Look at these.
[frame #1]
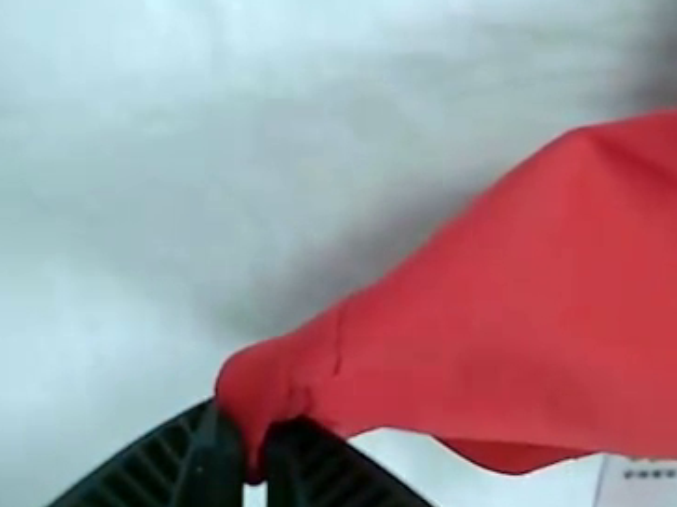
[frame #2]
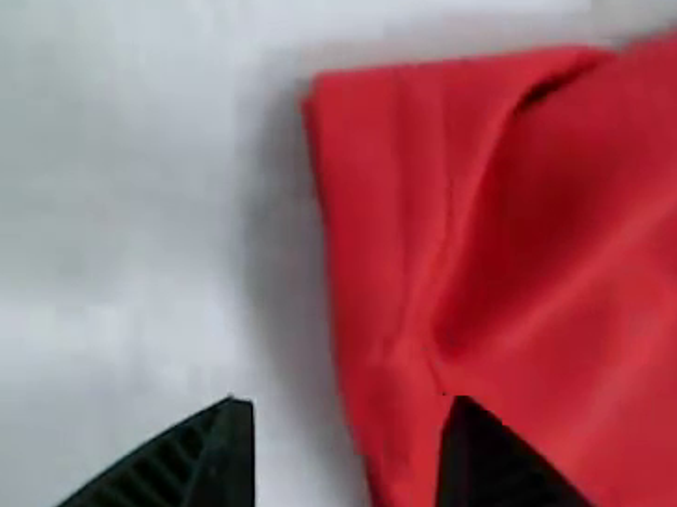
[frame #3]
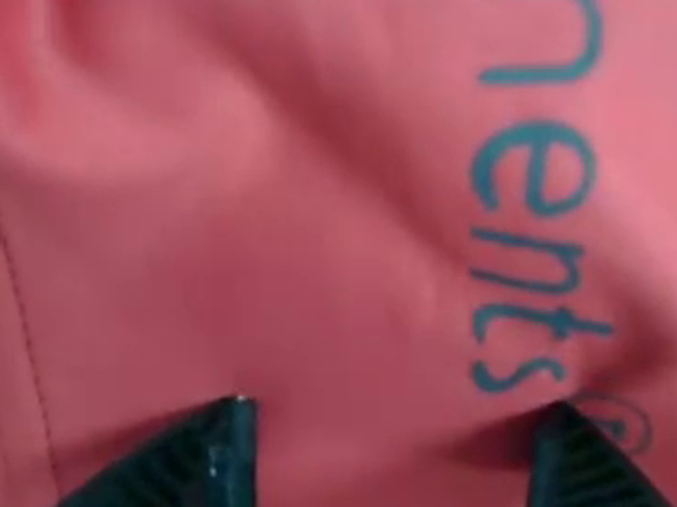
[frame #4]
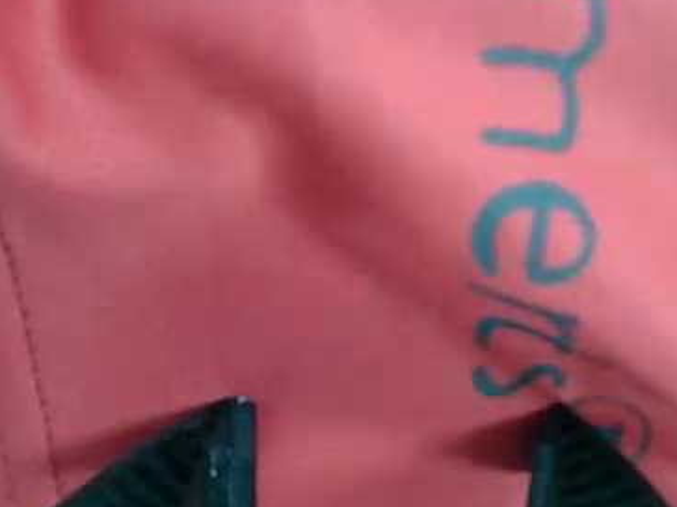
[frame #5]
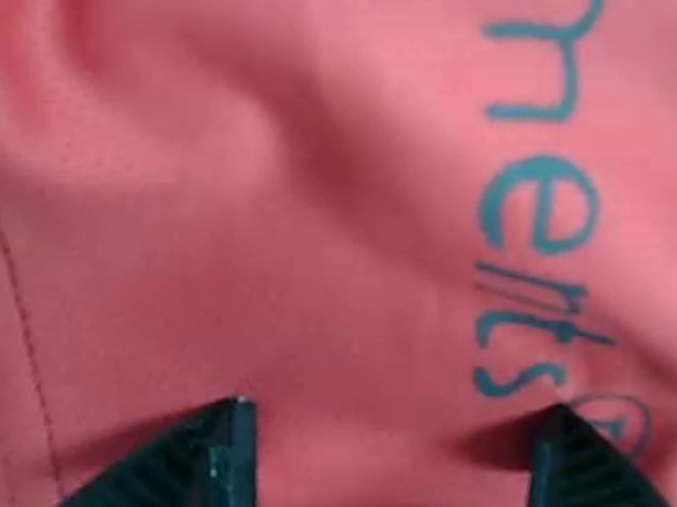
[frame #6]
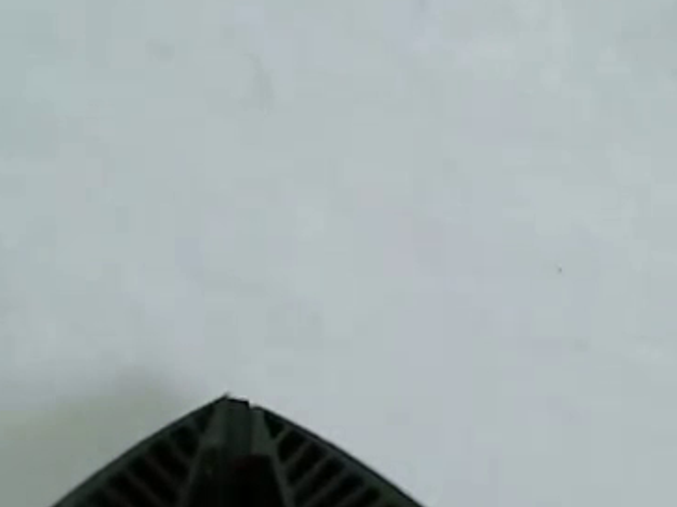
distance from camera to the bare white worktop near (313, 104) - 16 centimetres.
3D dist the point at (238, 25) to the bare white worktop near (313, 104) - 2 centimetres.
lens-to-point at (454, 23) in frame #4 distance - 10 centimetres.
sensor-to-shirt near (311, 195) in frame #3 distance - 11 centimetres.
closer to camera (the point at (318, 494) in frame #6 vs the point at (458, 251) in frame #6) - The point at (318, 494) in frame #6.
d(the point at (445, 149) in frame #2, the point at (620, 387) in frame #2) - 6 centimetres.
